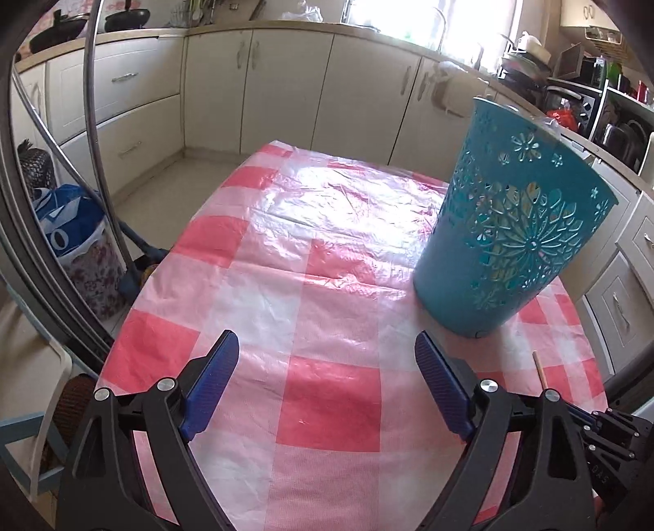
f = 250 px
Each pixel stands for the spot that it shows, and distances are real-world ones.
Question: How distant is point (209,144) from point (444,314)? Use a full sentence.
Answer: The vector from point (444,314) to point (209,144) has a length of 1.404m.

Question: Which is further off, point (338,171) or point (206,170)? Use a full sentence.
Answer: Out of point (338,171) and point (206,170), the one further from the camera is point (206,170).

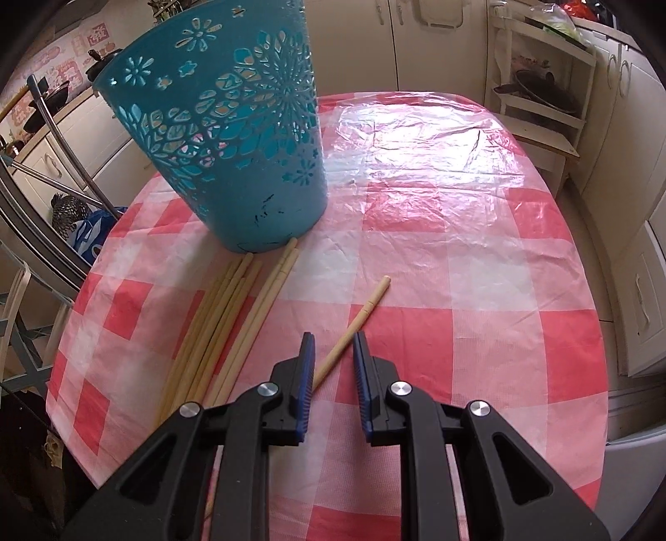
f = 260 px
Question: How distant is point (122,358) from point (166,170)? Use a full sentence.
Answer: The vector from point (166,170) to point (122,358) has a length of 0.151m.

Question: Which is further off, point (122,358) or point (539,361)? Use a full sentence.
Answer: Out of point (122,358) and point (539,361), the one further from the camera is point (122,358).

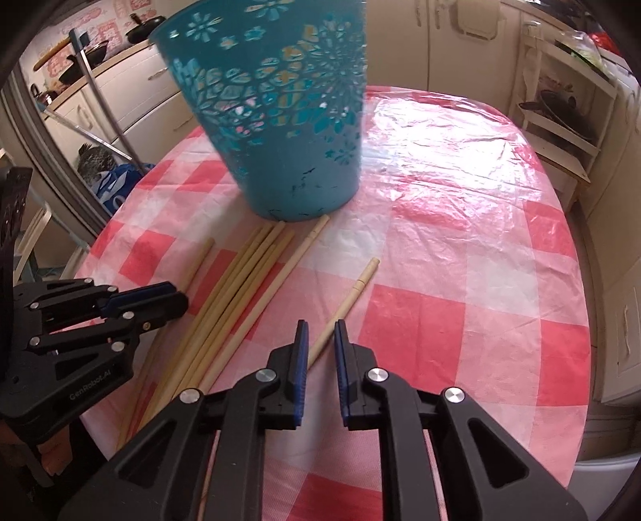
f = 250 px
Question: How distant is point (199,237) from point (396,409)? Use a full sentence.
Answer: The vector from point (396,409) to point (199,237) has a length of 0.189m.

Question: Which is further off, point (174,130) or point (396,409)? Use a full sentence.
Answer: Out of point (174,130) and point (396,409), the one further from the camera is point (174,130).

